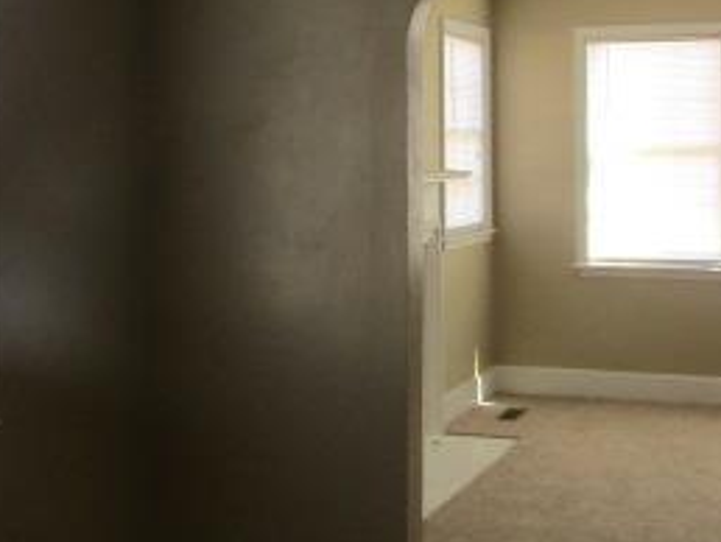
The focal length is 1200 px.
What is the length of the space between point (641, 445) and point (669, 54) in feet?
7.63

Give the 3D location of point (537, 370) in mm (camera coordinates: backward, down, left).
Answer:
(-7402, 596, -1090)

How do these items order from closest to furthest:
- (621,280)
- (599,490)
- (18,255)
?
(18,255)
(599,490)
(621,280)

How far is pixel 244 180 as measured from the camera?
4120 mm

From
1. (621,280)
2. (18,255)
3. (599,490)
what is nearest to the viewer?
(18,255)

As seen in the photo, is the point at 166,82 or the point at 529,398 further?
the point at 529,398

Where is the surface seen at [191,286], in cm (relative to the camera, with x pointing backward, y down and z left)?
(-423, 5, 58)

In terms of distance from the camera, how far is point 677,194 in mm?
7040

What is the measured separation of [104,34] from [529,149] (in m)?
3.83

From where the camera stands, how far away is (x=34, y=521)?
12.7 ft

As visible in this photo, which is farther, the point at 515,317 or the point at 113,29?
the point at 515,317

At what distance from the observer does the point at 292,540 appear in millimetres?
4169

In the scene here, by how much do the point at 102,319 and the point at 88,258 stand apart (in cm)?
22

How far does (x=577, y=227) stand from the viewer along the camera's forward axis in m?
7.25

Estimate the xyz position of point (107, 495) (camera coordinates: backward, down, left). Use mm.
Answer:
(-4188, 739, 841)

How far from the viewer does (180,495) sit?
433 centimetres

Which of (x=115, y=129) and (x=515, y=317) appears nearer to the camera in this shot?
(x=115, y=129)

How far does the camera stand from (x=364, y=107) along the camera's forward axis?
12.9 ft

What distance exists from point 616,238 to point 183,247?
3.70m

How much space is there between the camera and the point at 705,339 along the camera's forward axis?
6.99 meters

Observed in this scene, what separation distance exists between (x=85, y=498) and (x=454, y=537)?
5.24 feet

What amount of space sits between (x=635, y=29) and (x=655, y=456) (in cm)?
254

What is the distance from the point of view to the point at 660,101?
7.01 meters
